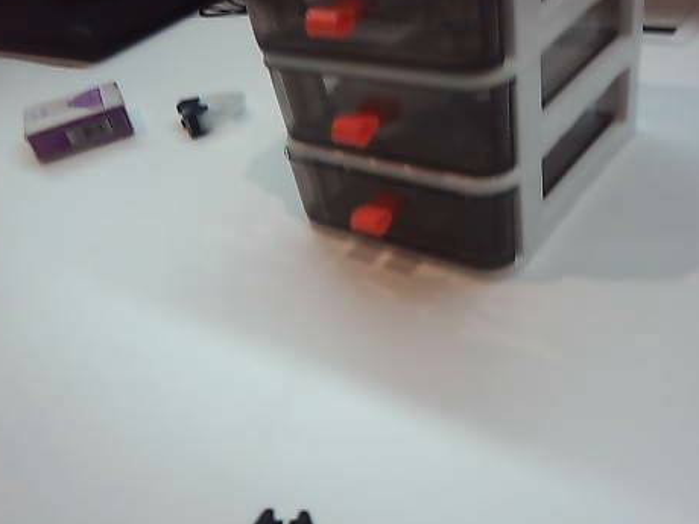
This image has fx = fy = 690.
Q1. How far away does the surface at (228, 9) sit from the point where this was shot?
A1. I'd estimate 75.8 centimetres.

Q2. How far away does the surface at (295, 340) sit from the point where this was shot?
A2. I'd estimate 31.5 centimetres.

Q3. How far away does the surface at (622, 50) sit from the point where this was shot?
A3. I'd estimate 36.0 centimetres.

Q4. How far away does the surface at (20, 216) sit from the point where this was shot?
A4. I'd estimate 46.6 centimetres.

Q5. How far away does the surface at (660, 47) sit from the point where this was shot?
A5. I'd estimate 49.0 centimetres.

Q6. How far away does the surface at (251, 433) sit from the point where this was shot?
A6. I'd estimate 27.5 centimetres.

